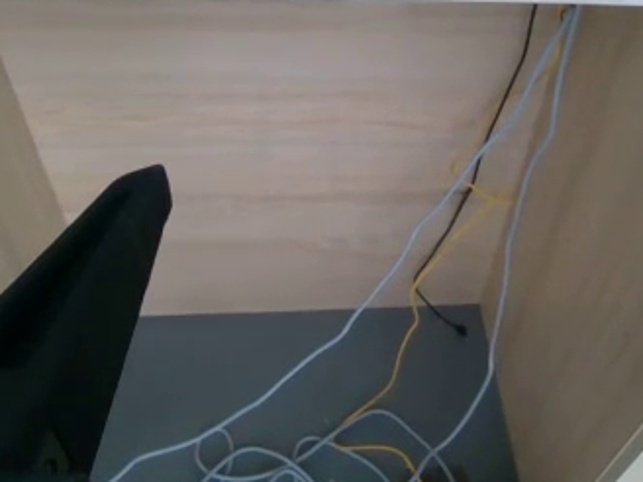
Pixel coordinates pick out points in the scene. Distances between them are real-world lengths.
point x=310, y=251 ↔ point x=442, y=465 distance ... 0.431m
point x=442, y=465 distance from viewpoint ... 1.123m
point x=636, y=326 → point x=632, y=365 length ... 0.048m
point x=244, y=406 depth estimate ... 1.202m
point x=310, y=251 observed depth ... 1.179m
